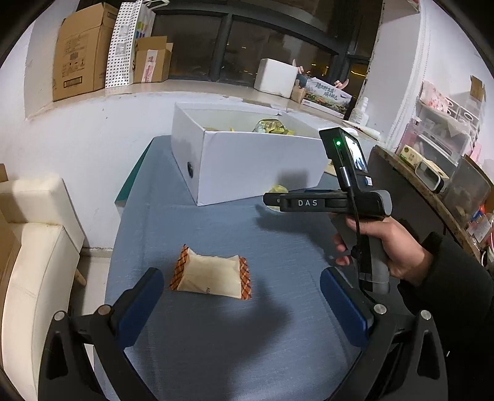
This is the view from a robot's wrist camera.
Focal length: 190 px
[INFO] wrapped snack in frame: True
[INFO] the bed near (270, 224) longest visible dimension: Bed not found
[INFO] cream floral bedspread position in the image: Not in frame
